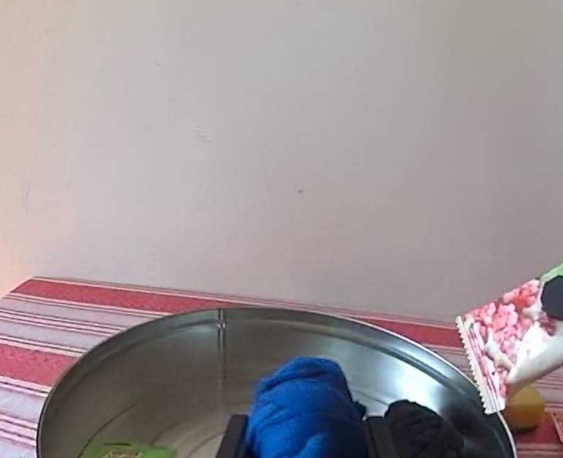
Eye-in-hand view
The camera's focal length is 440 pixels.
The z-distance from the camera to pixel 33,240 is 57 centimetres.
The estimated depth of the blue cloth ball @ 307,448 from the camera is 9 centimetres.
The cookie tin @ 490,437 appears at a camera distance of 23 centimetres.
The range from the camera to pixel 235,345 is 34 centimetres.
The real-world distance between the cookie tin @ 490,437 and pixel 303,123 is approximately 40 centimetres.
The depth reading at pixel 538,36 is 46 centimetres.
